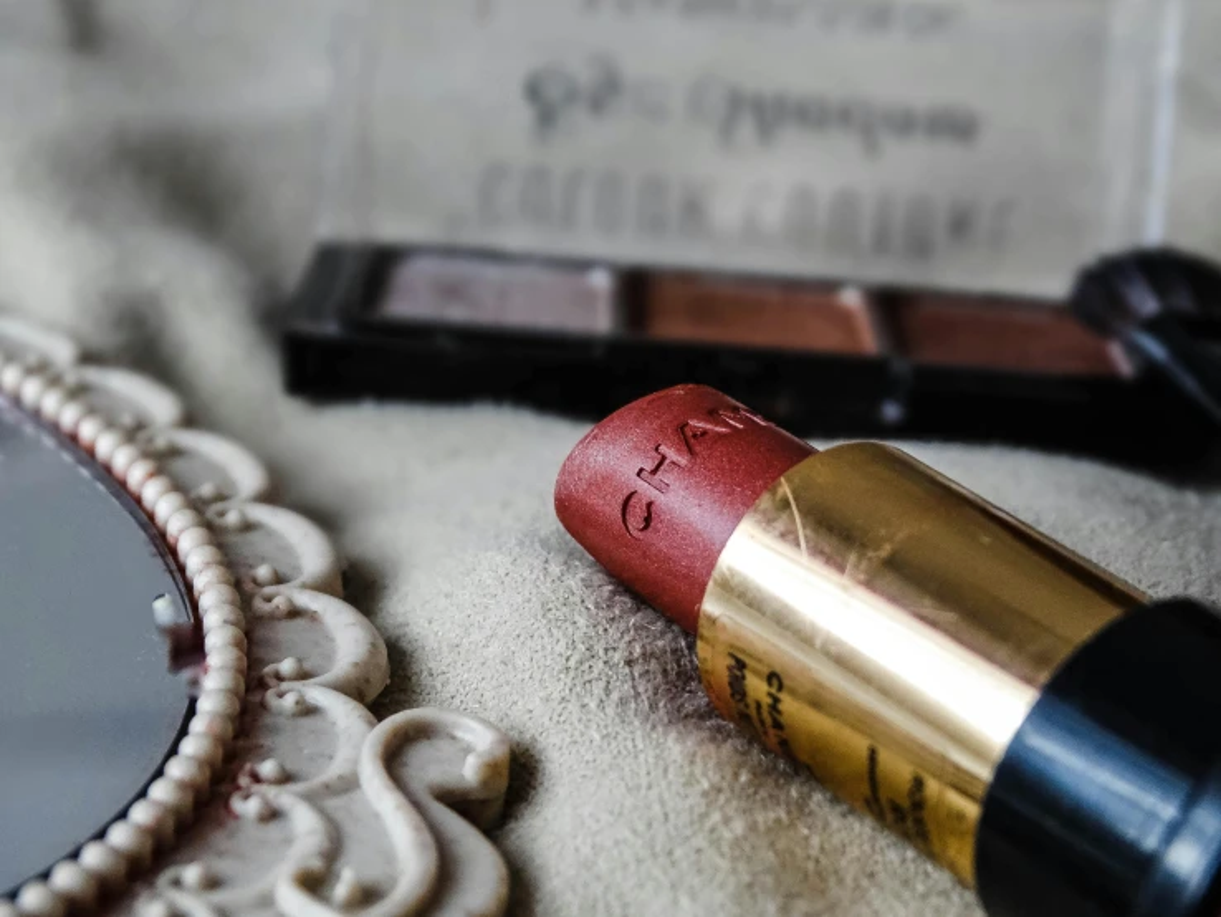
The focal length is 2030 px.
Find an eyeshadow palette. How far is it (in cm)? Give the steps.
Pixel: (727, 351)
Edges: (296, 312), (1210, 431)
Size in the image = √((1210 - 296)² + (431 - 312)²) = 922 px
True size ≈ 7.3 cm
Distance = focal length × true size / size in the image = 2030 × 7.3 / 922 = 16.1 cm
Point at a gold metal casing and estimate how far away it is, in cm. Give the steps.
Pixel: (892, 634)
Edges: (743, 522), (1015, 727)
Size in the image = √((1015 - 743)² + (727 - 522)²) = 341 px
True size ≈ 1.9 cm
Distance = focal length × true size / size in the image = 2030 × 1.9 / 341 = 11.3 cm
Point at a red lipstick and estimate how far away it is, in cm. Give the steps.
Pixel: (669, 489)
Edges: (599, 561), (751, 412)
Size in the image = √((751 - 599)² + (561 - 412)²) = 213 px
True size ≈ 1.3 cm
Distance = focal length × true size / size in the image = 2030 × 1.3 / 213 = 12.4 cm
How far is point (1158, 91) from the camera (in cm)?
18.5
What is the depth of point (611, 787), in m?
0.12
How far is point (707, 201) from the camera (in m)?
0.18
